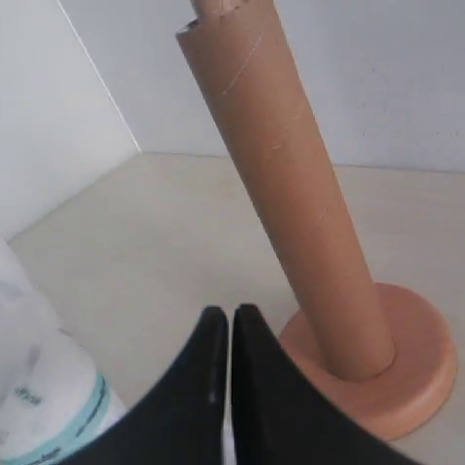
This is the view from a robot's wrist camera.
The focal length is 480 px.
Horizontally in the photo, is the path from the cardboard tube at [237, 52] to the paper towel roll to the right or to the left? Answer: left
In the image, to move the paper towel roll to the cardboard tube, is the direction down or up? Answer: up
